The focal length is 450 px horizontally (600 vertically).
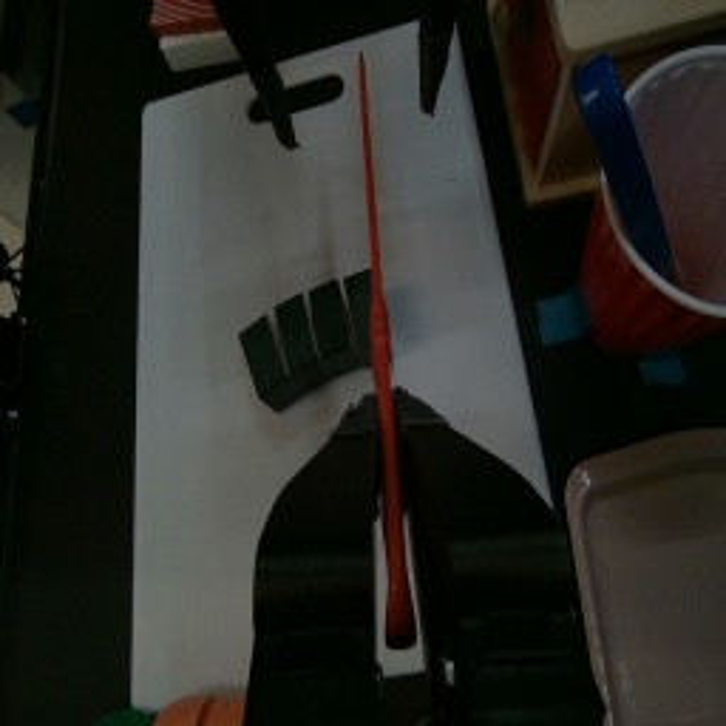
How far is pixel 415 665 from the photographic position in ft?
0.860

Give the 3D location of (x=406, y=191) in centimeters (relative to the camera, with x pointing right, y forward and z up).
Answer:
(3.2, 34.4, 10.0)

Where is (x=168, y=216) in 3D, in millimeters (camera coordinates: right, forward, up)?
(-167, 373, 93)

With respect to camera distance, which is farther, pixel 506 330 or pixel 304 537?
pixel 506 330

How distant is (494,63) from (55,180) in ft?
1.309

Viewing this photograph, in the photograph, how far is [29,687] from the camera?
292 mm

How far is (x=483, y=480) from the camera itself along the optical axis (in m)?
0.089

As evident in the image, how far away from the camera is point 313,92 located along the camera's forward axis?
0.384m

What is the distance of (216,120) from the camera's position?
39.2 centimetres

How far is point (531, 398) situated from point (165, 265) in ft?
0.957

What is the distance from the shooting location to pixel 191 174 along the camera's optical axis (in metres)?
0.381

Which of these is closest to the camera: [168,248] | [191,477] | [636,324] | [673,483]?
[636,324]

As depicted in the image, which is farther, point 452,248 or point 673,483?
point 452,248

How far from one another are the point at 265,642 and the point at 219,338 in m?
0.285

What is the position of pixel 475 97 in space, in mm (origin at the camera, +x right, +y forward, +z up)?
(89, 358, 162)

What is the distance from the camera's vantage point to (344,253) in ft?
1.111

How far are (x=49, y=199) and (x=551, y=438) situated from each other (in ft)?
1.470

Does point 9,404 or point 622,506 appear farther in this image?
point 9,404

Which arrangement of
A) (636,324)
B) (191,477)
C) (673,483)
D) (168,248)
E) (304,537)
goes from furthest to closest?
(168,248), (191,477), (673,483), (636,324), (304,537)

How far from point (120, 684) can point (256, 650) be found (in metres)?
0.281

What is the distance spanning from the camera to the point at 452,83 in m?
0.363

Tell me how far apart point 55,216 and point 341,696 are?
0.448 m

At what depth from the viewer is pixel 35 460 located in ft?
1.096
